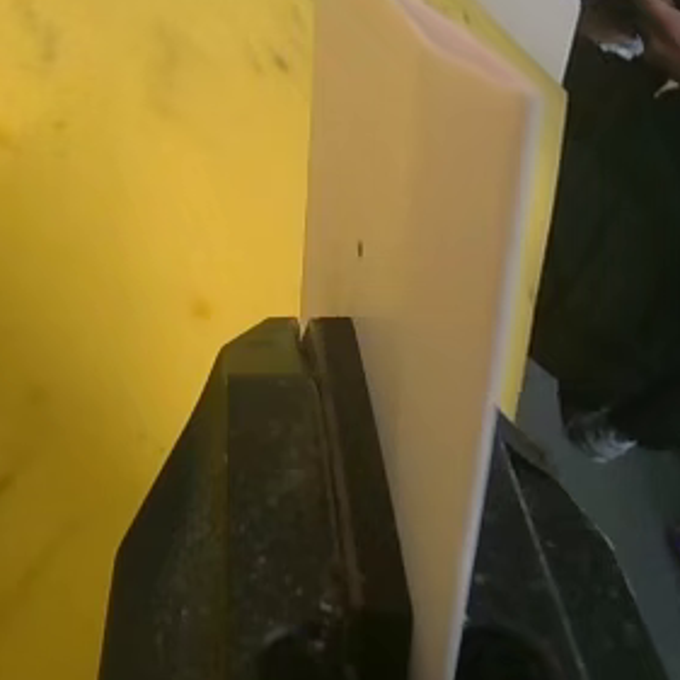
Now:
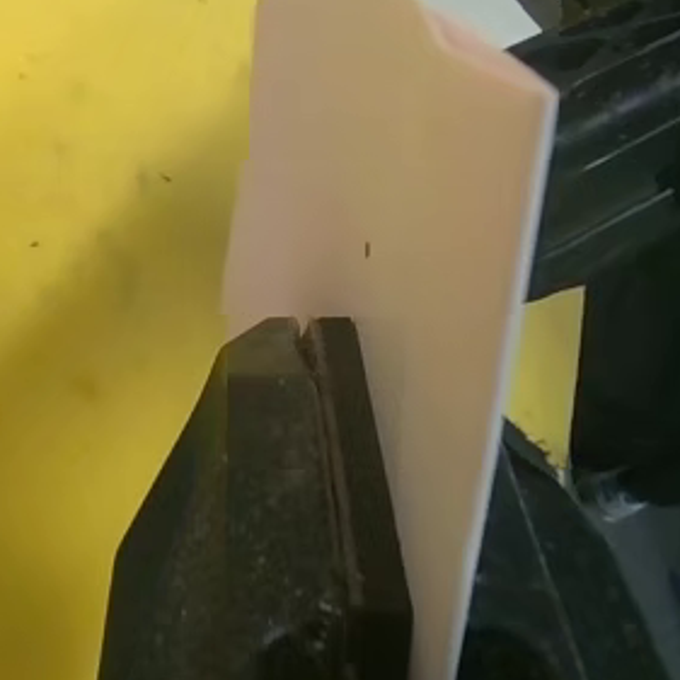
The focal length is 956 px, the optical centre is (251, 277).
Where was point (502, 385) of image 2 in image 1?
on the gripper
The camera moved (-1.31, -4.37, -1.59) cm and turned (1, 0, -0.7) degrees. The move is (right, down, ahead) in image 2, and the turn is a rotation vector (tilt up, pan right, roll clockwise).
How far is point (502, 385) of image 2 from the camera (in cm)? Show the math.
Match in image 1: it moves with the camera, so can't triangulate
Estimated depth ~ 5.3 cm
